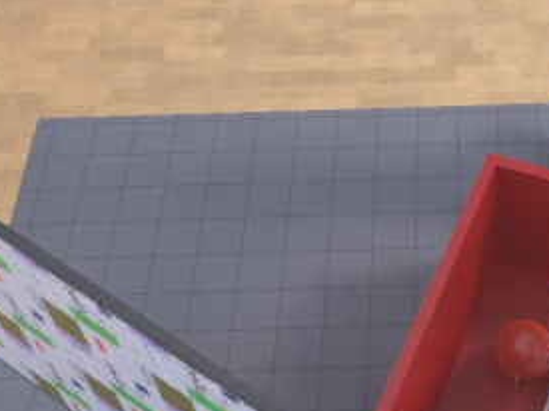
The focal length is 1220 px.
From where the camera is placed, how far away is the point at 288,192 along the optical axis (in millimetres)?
1394

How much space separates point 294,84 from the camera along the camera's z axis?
2.69m

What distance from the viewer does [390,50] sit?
2.71 meters

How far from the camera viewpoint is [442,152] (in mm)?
1394

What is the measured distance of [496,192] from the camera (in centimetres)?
119.5

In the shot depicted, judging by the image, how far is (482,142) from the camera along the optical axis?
1.39 metres

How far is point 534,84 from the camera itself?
101.86 inches

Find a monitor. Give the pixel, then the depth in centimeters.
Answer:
(122, 400), 100.7 centimeters
